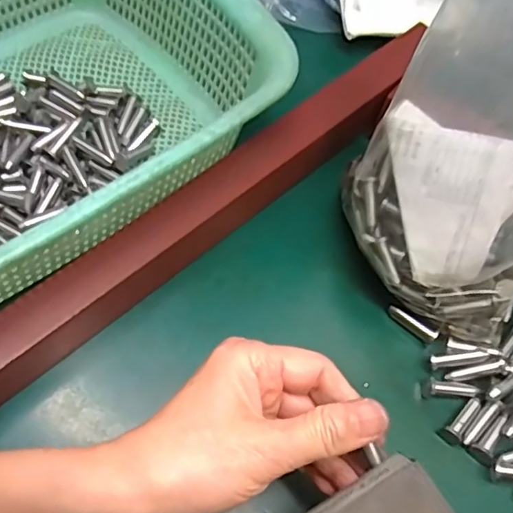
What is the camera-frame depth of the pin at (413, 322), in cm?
31.5
